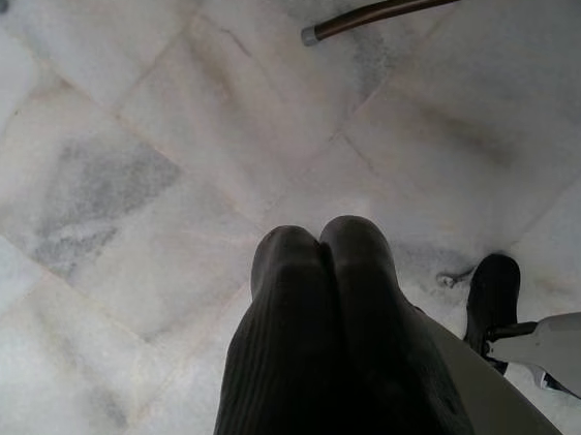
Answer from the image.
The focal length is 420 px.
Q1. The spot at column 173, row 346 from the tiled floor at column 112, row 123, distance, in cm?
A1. 36.2 cm

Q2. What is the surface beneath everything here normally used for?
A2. Walking on

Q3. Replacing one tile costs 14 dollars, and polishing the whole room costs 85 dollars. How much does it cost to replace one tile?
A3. Replacing one tile costs 14 dollars.

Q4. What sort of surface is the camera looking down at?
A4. A pale marble-look tiled floor

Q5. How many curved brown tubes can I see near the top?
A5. There is one curved brown tube.

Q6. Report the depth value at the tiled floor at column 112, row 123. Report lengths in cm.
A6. 64.6 cm

